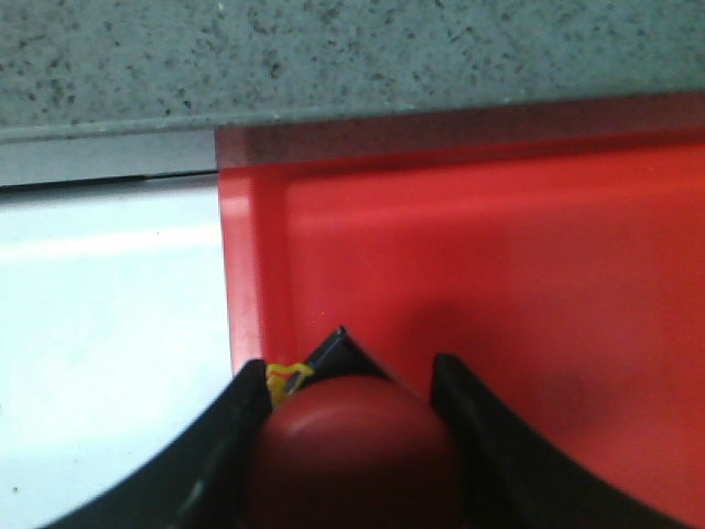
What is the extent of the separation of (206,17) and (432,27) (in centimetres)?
6.4

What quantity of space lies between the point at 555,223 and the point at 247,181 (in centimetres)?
13.8

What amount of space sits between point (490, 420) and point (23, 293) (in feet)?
0.71

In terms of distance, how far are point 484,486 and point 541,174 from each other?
19.4 cm

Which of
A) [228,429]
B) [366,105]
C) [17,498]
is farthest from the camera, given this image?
[17,498]

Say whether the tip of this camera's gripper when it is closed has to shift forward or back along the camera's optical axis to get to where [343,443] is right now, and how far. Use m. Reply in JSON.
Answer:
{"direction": "back", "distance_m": 0.029}

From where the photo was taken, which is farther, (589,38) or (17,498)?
(17,498)

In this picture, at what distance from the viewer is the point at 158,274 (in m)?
0.23

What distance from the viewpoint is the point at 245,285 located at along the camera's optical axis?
20.5 centimetres

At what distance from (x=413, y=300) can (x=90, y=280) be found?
139mm

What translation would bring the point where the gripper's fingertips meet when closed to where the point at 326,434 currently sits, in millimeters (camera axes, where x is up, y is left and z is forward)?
(2, 7, -29)

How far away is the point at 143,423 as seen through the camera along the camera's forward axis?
0.741 feet

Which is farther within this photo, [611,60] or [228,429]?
[611,60]

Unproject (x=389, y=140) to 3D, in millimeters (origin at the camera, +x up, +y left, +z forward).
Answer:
(36, -13, 176)

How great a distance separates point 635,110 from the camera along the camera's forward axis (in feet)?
0.56

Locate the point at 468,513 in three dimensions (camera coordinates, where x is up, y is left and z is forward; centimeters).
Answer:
(-4.2, -1.9, 8.8)

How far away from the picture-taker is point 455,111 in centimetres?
15.6

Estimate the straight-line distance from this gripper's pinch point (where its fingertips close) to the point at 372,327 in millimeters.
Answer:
118

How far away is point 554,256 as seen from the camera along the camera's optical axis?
0.800 ft

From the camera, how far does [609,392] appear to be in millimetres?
236

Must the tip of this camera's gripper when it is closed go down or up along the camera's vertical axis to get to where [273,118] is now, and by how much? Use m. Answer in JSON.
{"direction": "up", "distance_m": 0.069}

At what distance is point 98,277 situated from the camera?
23.3 cm

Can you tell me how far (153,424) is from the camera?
0.23 metres

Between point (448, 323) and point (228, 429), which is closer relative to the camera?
point (228, 429)

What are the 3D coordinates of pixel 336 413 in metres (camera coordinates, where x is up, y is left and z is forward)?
(-0.027, 0.002, 0.090)

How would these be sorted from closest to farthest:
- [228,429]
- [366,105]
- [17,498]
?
[228,429], [366,105], [17,498]

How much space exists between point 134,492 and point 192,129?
0.342 feet
